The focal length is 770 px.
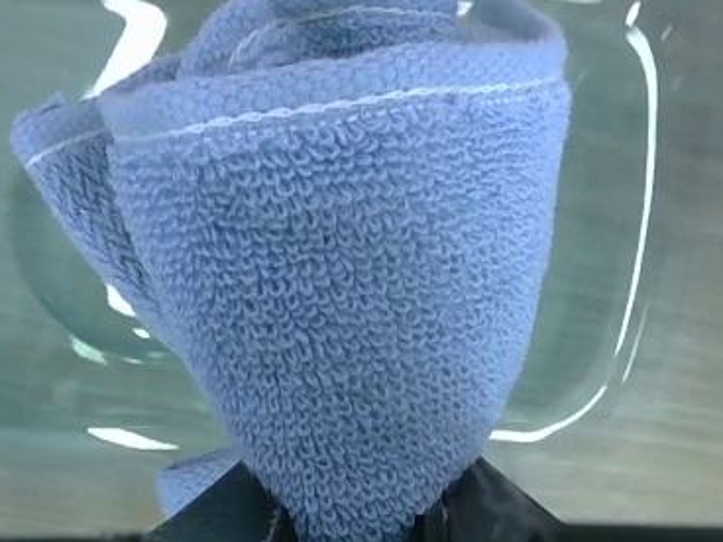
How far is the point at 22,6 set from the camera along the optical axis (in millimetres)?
259

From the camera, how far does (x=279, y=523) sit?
0.084 meters

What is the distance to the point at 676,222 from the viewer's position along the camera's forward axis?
302 millimetres

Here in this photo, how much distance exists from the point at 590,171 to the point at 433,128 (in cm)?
22.6

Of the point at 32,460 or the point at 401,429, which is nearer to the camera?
the point at 401,429

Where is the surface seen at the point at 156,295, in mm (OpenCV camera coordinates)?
(-26, 3, 98)

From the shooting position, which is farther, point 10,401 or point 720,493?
point 720,493

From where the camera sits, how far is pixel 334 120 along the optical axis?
0.079 meters

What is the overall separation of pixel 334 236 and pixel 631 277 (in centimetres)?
25.1

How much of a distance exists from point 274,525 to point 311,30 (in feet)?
0.195

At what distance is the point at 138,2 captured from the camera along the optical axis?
26.2cm

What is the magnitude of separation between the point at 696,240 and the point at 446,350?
0.823 ft

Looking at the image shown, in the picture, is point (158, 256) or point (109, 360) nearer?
point (158, 256)

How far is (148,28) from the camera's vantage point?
264mm

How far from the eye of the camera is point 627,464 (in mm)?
334

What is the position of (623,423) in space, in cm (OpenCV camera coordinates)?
(11.4, 6.6, 32.7)

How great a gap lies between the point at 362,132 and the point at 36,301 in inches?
9.56

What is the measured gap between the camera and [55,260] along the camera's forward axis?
0.936 feet

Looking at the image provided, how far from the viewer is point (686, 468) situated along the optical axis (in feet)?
1.107

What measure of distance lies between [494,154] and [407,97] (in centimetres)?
1.3

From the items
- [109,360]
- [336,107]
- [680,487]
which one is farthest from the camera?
[680,487]

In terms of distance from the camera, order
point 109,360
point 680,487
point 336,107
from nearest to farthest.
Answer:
point 336,107 < point 109,360 < point 680,487

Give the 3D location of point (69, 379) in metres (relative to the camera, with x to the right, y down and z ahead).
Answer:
(-0.113, 0.042, 0.299)
